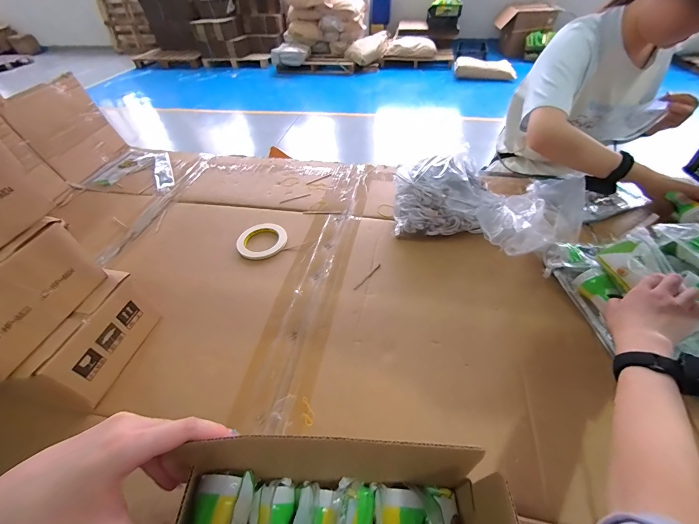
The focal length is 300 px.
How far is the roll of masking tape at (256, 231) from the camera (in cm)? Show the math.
Opposite edges: (236, 242), (287, 242)
Actual size ≈ 11.7 cm
Size in the image = 287 - 236 = 51 px
Distance = focal length * actual size / size in the image = 300 * 11.7 / 51 = 68.8 cm
